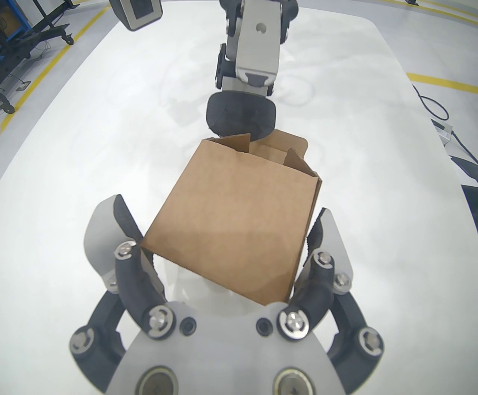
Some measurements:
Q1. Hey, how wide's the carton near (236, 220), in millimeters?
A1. I'd put it at 80 millimeters.

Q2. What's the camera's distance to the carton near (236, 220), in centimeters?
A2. 9.7 centimeters from the camera.

